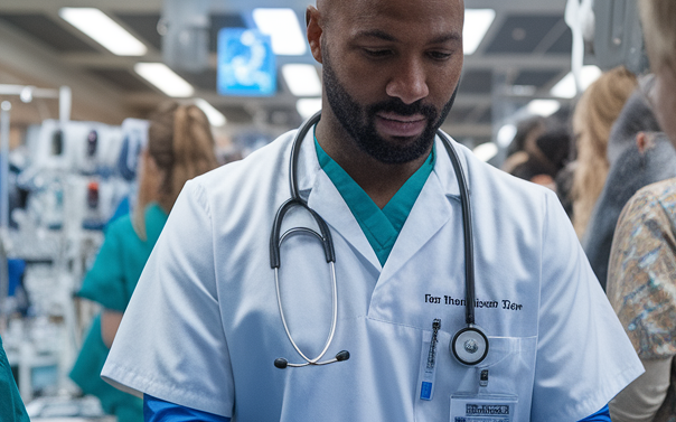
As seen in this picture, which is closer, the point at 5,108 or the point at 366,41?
the point at 366,41

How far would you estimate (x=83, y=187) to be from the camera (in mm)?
5473

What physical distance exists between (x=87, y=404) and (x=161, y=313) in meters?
3.80

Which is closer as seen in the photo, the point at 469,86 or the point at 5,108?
the point at 5,108

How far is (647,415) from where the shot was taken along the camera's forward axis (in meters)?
1.92

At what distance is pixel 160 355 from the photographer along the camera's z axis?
4.78 ft

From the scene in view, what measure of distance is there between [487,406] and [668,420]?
680 millimetres

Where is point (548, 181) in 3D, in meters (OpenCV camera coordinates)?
(0.90, -0.12, 4.17)

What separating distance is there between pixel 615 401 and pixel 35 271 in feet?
13.6

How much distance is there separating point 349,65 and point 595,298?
21.7 inches

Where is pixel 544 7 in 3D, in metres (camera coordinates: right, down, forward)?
(1.78, -1.76, 8.45)

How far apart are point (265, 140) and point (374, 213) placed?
808 centimetres

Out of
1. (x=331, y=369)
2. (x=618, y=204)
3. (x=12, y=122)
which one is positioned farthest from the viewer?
(x=12, y=122)

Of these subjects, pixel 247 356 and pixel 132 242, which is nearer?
pixel 247 356

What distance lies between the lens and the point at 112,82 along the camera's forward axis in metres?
13.3

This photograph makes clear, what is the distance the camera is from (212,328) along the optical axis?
4.91 feet

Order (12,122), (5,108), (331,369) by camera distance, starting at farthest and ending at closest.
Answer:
(12,122) > (5,108) > (331,369)

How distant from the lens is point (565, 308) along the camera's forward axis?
1.56m

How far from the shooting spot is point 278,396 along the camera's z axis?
1.47 meters

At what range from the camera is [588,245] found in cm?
232

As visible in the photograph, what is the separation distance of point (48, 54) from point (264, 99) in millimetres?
3160

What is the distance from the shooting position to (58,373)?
5598 millimetres

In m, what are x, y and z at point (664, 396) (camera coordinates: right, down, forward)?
(0.64, 0.37, 1.91)
